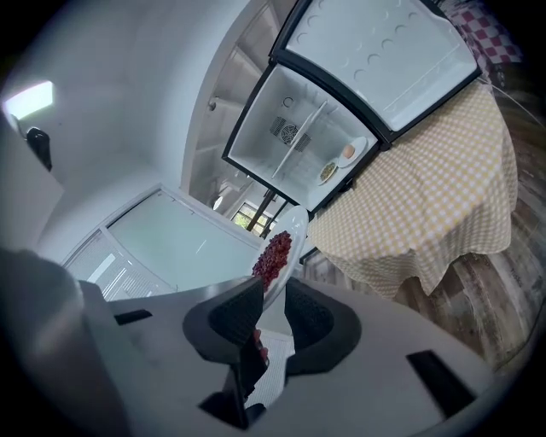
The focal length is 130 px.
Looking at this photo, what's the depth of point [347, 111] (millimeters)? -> 317 mm from the camera.
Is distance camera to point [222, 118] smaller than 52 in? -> No
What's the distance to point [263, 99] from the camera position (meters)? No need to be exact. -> It's roughly 0.37 m from the lens.
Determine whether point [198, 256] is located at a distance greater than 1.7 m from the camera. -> No
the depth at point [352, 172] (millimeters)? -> 425 mm from the camera.
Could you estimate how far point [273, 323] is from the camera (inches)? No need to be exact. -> I'd estimate 44 in.
